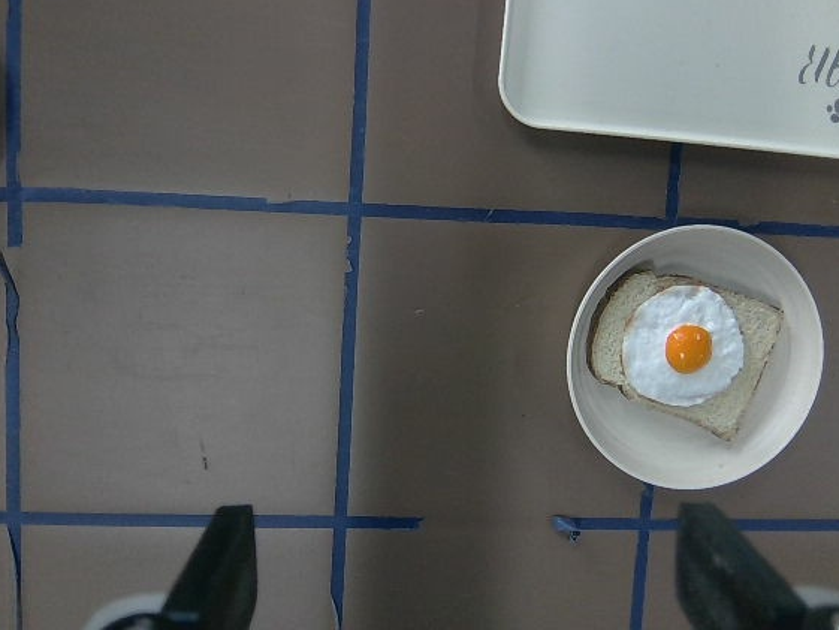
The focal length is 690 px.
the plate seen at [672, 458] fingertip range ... 17 in
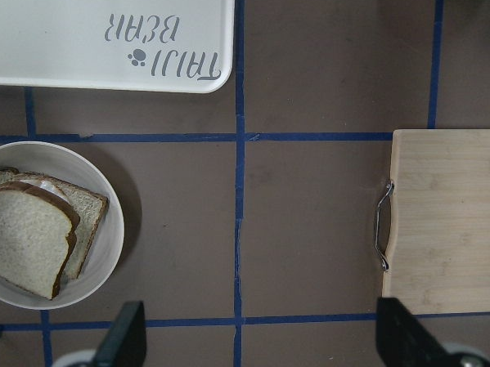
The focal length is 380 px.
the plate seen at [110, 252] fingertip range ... 13 in
